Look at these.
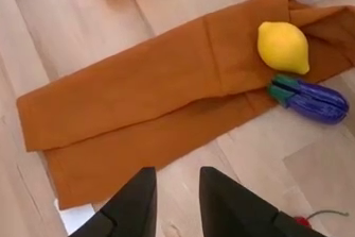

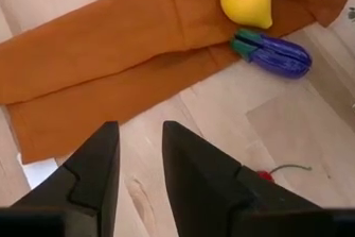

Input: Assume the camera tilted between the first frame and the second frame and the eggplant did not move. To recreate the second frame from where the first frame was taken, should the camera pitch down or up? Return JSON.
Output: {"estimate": "down"}
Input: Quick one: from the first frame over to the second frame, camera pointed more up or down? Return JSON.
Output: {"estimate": "down"}
